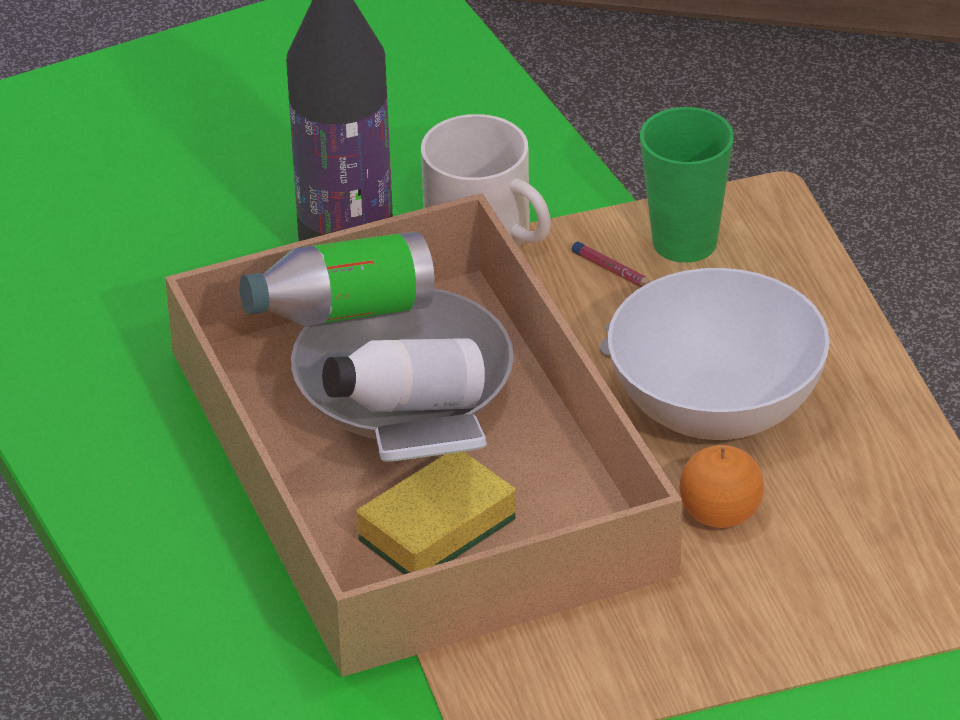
What distance separates the pencil @ (609, 264) from the bowl @ (718, 351)?
About 0.14 m.
Let me know the depth of the cup @ (686, 180).
About 2.93 m.
Between the spot at pixel (647, 382) and the spot at pixel (847, 258), what's the distance?
About 0.23 m.
